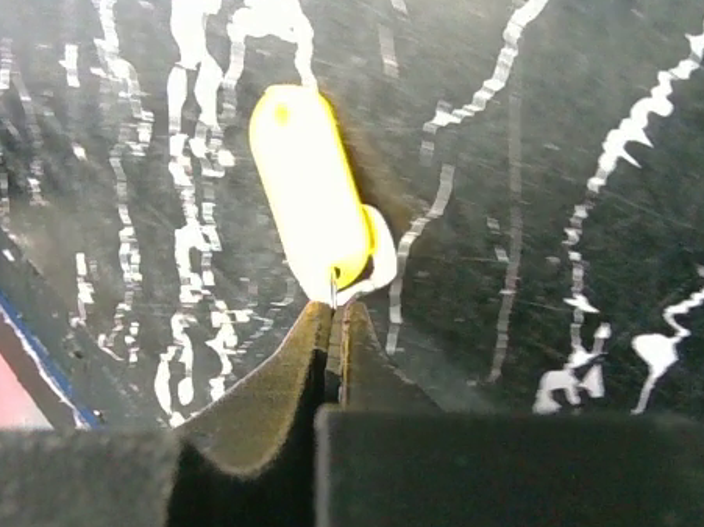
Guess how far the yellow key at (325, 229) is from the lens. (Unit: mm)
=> 154 mm
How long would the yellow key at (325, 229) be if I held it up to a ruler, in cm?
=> 5.0 cm
